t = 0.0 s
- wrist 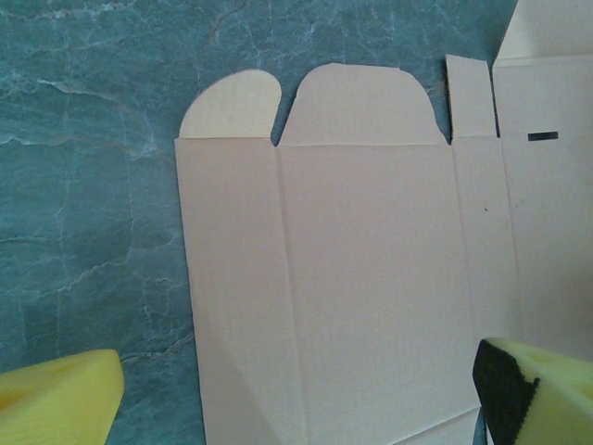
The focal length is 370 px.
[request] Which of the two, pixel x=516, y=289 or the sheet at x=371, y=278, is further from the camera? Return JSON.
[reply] {"answer": "pixel x=516, y=289"}
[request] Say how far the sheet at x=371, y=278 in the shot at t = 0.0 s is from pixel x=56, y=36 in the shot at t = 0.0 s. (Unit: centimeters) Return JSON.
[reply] {"answer_cm": 15.6}
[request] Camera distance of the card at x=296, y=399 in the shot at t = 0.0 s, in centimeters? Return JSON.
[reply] {"answer_cm": 15.2}
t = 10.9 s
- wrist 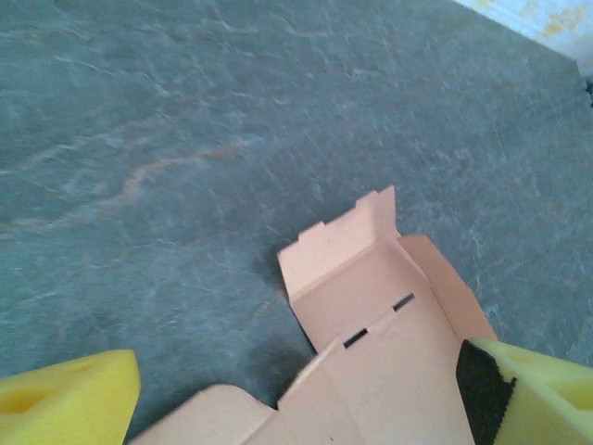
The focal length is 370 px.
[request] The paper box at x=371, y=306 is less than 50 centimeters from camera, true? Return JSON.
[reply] {"answer": true}
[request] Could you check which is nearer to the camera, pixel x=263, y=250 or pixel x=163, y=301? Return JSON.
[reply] {"answer": "pixel x=163, y=301"}
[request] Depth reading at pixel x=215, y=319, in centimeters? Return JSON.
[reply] {"answer_cm": 21.2}
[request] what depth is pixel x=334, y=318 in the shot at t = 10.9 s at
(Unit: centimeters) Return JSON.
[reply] {"answer_cm": 24.6}
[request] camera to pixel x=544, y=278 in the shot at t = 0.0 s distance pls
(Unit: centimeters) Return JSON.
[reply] {"answer_cm": 21.8}
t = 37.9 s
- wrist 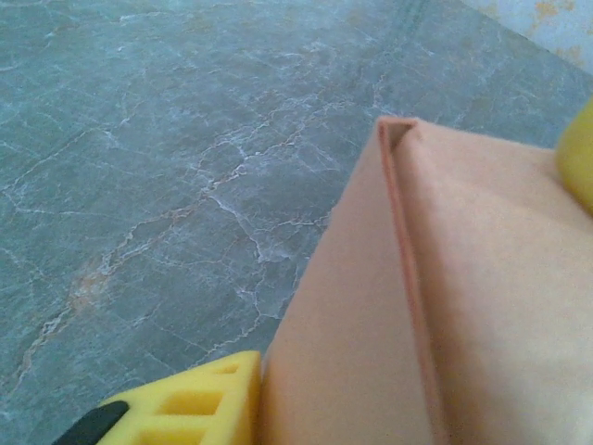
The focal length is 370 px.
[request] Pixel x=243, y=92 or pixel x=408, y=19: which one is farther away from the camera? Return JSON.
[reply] {"answer": "pixel x=408, y=19"}
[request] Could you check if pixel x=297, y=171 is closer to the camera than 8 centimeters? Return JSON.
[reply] {"answer": false}
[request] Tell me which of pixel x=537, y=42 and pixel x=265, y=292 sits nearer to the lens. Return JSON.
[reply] {"answer": "pixel x=265, y=292"}
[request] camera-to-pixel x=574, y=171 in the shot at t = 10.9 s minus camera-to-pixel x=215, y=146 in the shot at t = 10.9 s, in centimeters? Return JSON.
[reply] {"answer_cm": 23.8}
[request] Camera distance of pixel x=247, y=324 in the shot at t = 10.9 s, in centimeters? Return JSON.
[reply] {"answer_cm": 22.0}
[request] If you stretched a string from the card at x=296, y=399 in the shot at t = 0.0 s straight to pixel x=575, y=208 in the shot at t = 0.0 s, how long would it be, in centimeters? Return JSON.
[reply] {"answer_cm": 21.8}
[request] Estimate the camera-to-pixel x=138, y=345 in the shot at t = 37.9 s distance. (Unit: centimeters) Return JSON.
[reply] {"answer_cm": 11.4}
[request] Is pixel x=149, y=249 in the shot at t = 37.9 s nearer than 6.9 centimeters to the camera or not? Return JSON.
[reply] {"answer": false}
